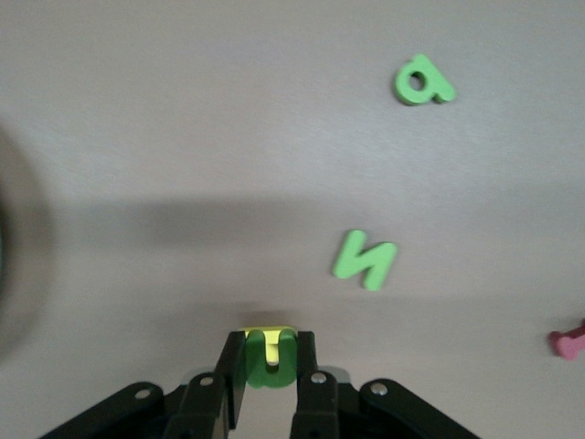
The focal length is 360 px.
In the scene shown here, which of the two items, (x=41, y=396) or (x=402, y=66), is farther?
(x=41, y=396)

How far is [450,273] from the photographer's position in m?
0.221

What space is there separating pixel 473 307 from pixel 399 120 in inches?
5.00

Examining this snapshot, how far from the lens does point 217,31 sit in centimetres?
20.5

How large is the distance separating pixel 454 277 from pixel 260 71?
17.4 centimetres

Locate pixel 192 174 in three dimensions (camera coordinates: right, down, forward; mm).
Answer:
(-62, -28, 215)

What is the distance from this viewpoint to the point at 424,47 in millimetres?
206

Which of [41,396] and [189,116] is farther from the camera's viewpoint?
[41,396]

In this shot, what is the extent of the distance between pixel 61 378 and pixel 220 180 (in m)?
0.168

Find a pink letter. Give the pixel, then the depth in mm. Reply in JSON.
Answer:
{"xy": [569, 343], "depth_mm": 218}

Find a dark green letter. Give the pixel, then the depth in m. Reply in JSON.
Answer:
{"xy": [271, 367], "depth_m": 0.152}

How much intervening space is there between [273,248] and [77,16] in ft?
0.585

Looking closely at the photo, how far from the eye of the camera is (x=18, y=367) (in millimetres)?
229

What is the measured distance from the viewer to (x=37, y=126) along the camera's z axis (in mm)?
212

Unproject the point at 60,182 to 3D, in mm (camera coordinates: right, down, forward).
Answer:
(-144, -24, 216)

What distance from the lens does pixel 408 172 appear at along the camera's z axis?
0.215 metres

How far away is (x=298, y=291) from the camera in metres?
0.223

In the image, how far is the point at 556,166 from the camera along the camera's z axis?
214 mm
